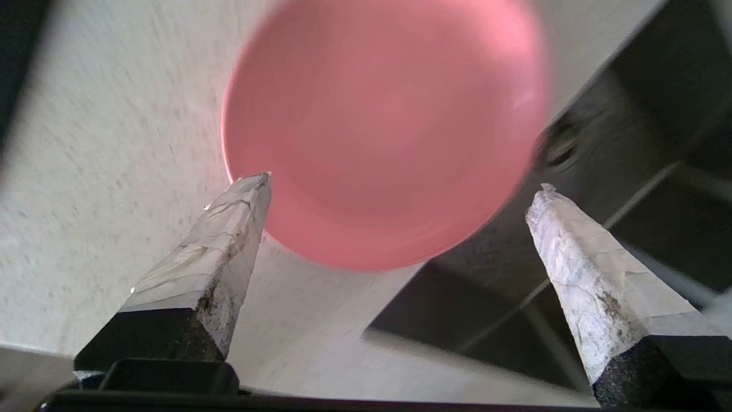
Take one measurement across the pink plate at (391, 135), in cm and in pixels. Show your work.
Real size ≈ 20.6 cm
Opposite edges: (222, 135), (537, 135)
Size in the image = 537 − 222 = 315 px
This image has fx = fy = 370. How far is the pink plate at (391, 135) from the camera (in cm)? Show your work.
Depth = focal length × real size ÷ size in the image = 370 × 20.6 ÷ 315 = 24.2 cm
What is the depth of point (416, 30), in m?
0.22
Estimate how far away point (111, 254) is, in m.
0.26
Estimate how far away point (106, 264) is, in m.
0.26
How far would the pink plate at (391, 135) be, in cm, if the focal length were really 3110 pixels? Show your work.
Depth = focal length × real size ÷ size in the image = 3110 × 20.6 ÷ 315 = 203.4 cm
